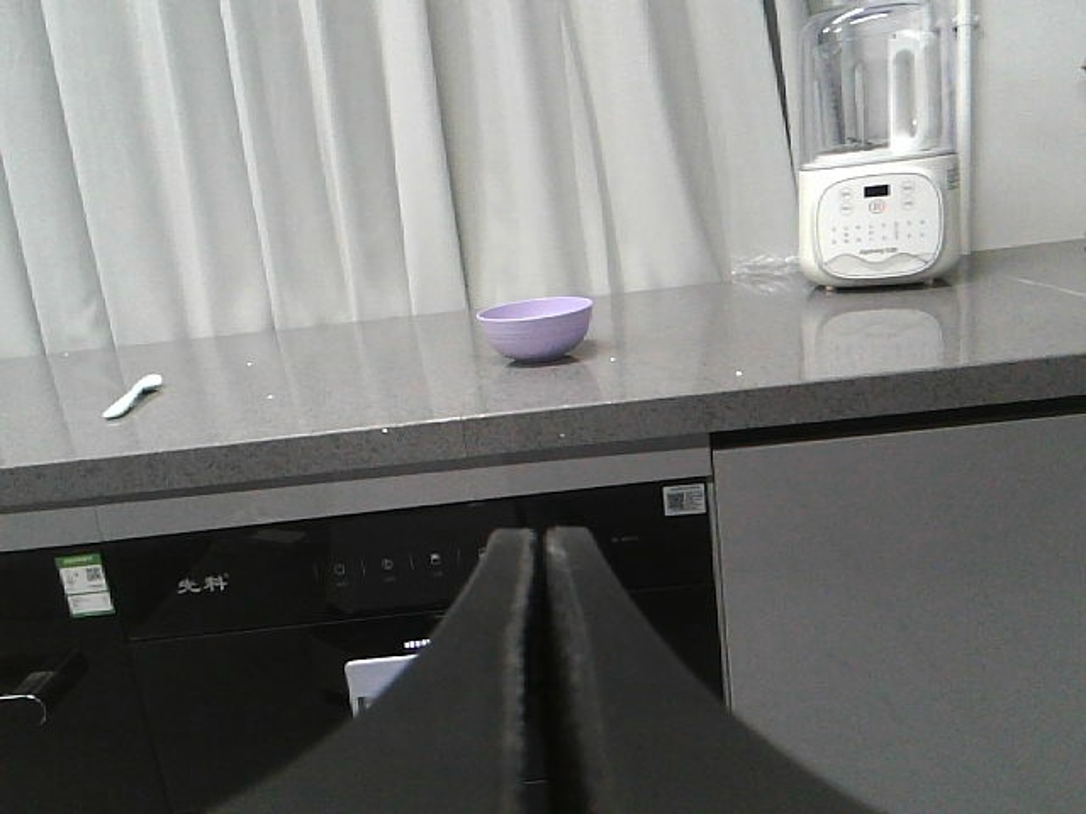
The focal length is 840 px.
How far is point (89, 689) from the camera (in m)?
0.87
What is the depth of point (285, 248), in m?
1.39
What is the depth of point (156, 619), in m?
0.85
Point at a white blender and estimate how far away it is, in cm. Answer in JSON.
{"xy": [876, 178], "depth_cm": 108.3}
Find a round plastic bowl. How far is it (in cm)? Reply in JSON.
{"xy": [540, 329], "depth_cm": 90.7}
